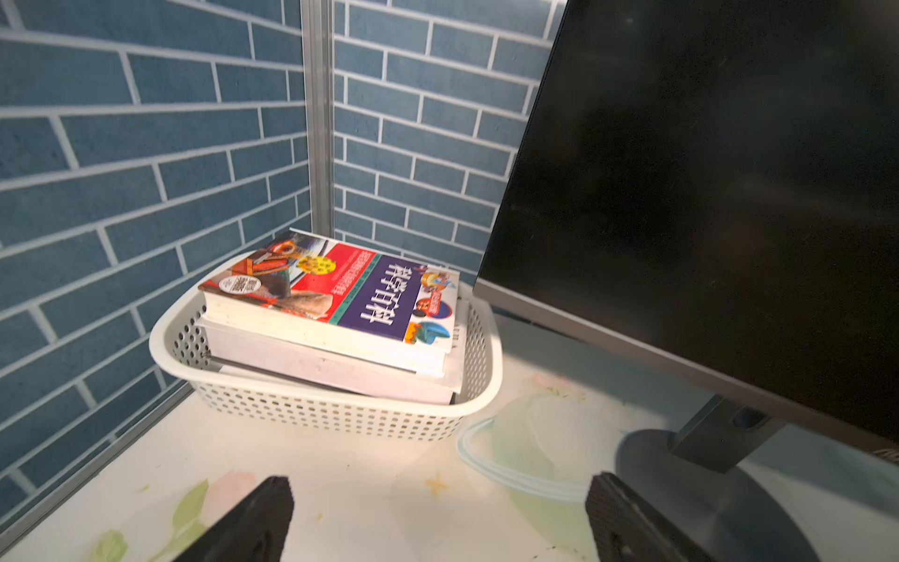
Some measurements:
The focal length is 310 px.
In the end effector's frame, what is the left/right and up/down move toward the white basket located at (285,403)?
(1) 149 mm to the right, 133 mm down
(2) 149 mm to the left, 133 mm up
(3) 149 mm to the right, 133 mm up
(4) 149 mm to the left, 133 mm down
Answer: 4
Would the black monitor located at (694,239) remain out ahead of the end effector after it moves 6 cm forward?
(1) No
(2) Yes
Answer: 2
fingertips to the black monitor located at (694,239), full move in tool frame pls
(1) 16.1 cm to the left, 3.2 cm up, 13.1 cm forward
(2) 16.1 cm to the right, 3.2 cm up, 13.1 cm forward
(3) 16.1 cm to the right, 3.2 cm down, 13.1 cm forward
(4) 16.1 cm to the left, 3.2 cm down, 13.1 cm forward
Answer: 2
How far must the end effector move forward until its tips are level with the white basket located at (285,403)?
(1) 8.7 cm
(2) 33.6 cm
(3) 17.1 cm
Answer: 3
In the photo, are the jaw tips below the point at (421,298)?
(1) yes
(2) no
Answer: 1
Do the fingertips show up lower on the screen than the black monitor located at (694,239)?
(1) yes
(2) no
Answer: 1
